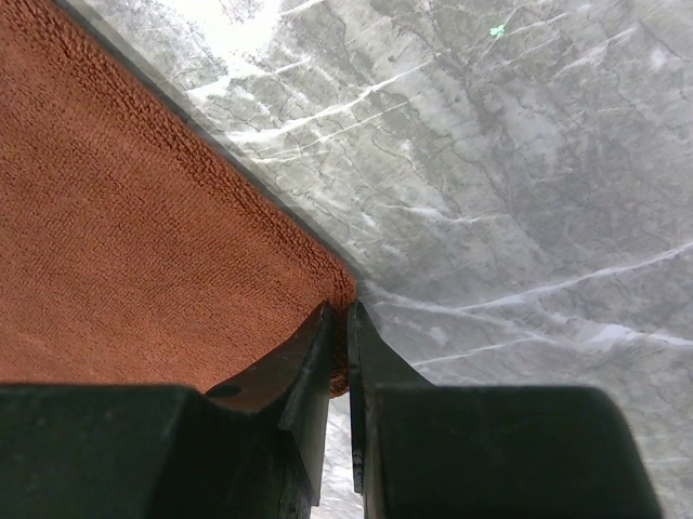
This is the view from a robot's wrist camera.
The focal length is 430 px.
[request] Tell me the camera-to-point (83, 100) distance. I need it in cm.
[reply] 11.6
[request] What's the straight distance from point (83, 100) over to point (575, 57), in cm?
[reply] 12.7
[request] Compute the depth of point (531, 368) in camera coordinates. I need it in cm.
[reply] 15.5
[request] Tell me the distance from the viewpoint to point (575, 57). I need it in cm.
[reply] 9.7
